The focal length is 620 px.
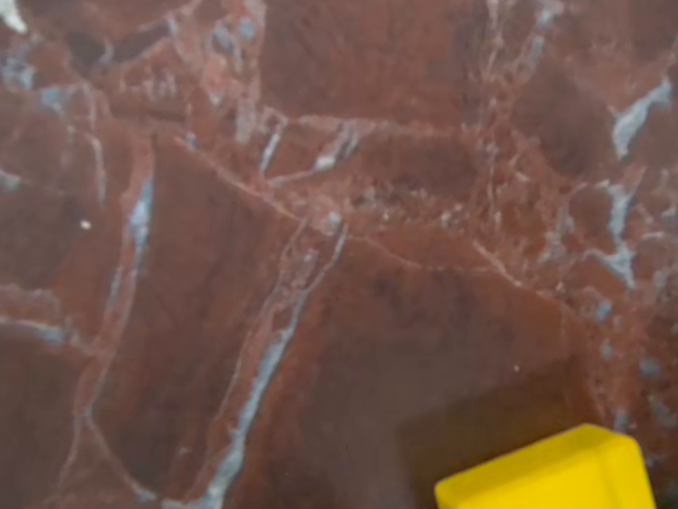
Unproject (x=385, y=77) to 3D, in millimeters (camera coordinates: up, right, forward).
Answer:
(26, 8, 102)

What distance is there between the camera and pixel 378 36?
10.3 centimetres

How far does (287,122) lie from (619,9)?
2.31 inches

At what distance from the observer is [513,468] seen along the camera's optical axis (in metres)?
0.09

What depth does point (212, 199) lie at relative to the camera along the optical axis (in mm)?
99

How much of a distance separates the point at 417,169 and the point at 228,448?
0.05 m

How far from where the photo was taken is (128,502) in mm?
95

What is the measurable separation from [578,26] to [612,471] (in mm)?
68

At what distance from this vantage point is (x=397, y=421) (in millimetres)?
98

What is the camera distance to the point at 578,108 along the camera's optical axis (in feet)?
0.34

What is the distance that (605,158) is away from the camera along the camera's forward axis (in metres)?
0.10

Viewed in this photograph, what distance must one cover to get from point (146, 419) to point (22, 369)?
0.061 feet

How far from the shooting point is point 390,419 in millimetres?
98

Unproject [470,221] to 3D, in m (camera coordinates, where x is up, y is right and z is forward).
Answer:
(0.005, 0.022, 0.101)

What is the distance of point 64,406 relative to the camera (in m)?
0.10

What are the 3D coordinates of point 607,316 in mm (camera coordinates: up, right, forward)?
(-10, 46, 101)

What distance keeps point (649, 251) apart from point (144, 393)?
3.33 inches
